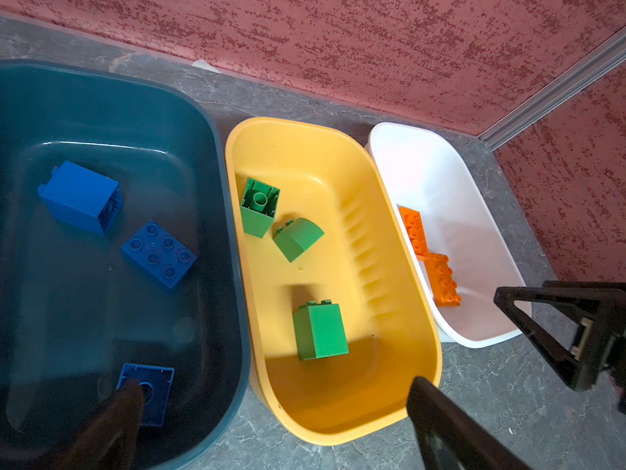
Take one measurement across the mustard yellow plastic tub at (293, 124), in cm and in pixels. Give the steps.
True span ≈ 24.8 cm
Opposite edges: (319, 126), (354, 440)
Span in the image = sqrt((354 - 319)^2 + (440 - 126)^2) = 316 px
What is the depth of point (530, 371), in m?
0.354
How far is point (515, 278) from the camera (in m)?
0.309
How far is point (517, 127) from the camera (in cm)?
56.9
